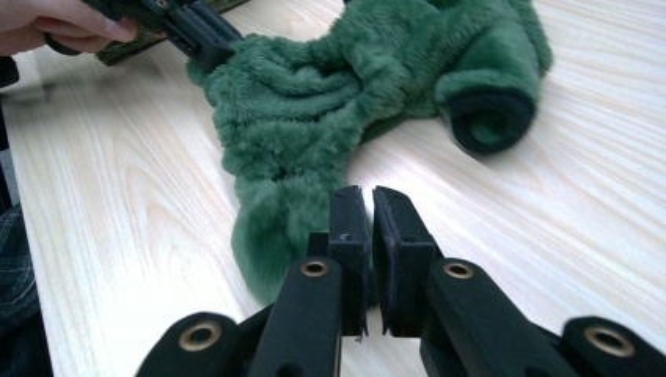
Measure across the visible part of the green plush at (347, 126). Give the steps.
Real size ≈ 19.3 cm
Endpoints: (236, 179), (543, 34)
Apparent size = √((543 − 236)² + (179 − 34)²) = 340 px
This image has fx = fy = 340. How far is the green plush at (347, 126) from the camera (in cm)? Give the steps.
Depth = focal length × real size / apparent size = 340 × 19.3 / 340 = 19.3 cm
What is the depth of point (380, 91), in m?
0.19
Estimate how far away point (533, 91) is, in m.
0.16
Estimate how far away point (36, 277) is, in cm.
18.8
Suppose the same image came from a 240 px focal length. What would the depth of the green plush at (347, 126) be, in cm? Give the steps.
Depth = focal length × real size / apparent size = 240 × 19.3 / 340 = 13.6 cm
